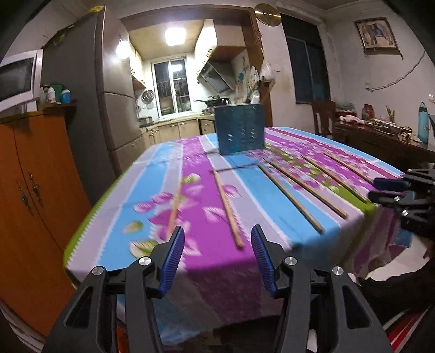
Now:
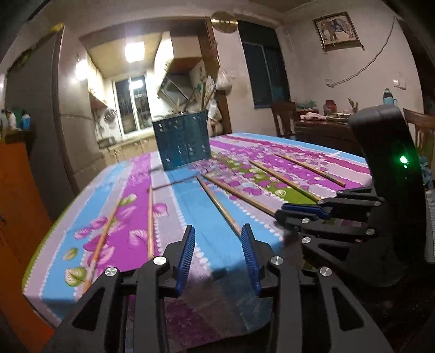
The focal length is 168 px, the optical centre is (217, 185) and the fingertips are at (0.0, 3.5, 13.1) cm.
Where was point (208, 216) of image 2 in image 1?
[279, 201]
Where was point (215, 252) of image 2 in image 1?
[294, 231]
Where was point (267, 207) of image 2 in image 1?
[327, 200]
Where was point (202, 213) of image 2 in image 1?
[273, 198]
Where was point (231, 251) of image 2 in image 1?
[304, 230]
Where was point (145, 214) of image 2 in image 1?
[216, 193]
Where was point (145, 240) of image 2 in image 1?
[223, 217]
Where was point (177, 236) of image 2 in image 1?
[255, 215]
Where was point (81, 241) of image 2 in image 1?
[145, 215]
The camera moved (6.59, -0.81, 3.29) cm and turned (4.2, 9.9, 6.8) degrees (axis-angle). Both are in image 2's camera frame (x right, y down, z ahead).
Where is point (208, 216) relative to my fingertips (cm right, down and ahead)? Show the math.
Match in image 1: (279, 201)
Lens distortion: too large to triangulate
Depth by eye ≈ 22.0 cm
Right of the camera = (x − centre x) × depth / focal length = (208 − 217) × 22.0 / 168 = -1.2 cm
Down from the camera = (y − centre y) × depth / focal length = (216 − 185) × 22.0 / 168 = 4.1 cm
Offset = (right, down, depth) − fingertips = (-1.2, 4.1, 22.0) − (0.0, 3.5, 13.1) = (-1.2, 0.6, 8.9) cm
Between the fingers? no
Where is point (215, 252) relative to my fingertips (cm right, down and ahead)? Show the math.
Match in image 1: (294, 231)
Lens distortion: too large to triangulate
Depth by eye ≈ 15.7 cm
Right of the camera ≈ -0.2 cm
Down from the camera ≈ 6.7 cm
Offset = (right, down, depth) − fingertips = (-0.2, 6.7, 15.7) − (0.0, 3.5, 13.1) = (-0.2, 3.2, 2.6) cm
Between the fingers? no
